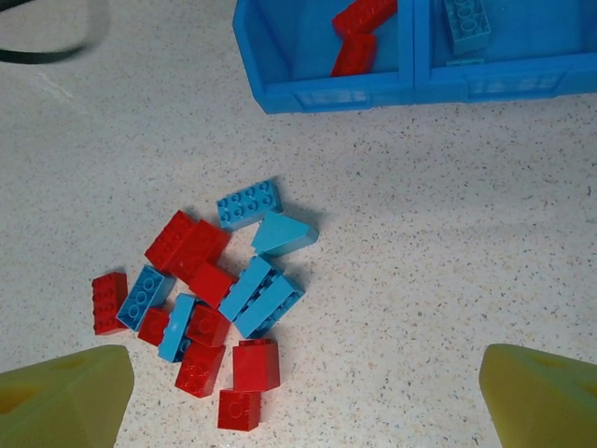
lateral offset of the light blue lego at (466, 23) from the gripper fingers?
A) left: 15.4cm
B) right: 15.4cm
B
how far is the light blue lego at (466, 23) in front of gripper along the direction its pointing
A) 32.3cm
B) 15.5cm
A
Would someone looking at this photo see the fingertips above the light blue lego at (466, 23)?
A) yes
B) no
B
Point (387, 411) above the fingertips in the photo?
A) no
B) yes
A
